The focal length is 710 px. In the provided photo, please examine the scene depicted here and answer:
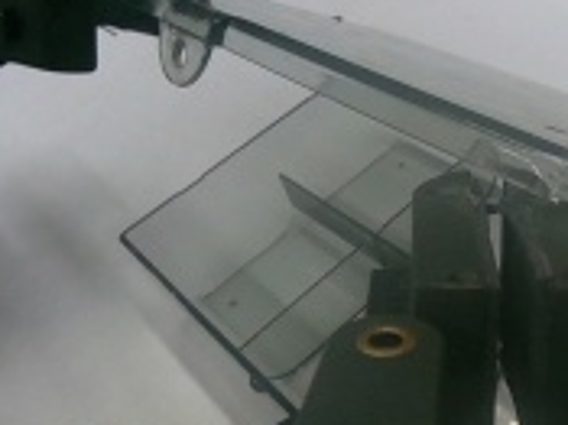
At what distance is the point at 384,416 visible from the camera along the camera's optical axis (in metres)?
0.062

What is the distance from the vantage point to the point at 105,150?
1.314 feet

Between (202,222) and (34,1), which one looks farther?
(202,222)

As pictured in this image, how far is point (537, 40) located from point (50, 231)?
25.0 centimetres

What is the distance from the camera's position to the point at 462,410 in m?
0.075

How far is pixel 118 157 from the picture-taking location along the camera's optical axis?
39.2cm

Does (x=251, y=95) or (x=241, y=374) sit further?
(x=251, y=95)

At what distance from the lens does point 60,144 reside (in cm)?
42.5

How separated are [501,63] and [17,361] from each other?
244 mm

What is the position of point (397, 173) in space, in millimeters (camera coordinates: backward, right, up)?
(-291, 48, 16)

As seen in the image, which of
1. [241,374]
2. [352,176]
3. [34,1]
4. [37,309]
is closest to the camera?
[34,1]

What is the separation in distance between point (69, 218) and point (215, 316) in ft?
0.410

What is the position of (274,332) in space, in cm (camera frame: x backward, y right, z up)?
(-25.7, -0.2, -4.3)

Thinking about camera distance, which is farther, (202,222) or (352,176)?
(352,176)

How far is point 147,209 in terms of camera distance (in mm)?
347

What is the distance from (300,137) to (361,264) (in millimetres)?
56

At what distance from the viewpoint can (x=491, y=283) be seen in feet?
0.253

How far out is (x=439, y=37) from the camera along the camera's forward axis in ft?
1.180

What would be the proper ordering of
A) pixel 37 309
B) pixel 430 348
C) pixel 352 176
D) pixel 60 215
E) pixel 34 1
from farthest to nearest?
pixel 60 215 → pixel 37 309 → pixel 352 176 → pixel 34 1 → pixel 430 348

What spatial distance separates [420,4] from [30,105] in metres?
0.248

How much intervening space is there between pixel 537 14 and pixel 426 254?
29.8cm

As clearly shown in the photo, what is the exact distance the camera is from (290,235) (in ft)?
0.938

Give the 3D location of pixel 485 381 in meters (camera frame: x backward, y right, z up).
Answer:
(-0.076, 0.022, -0.019)
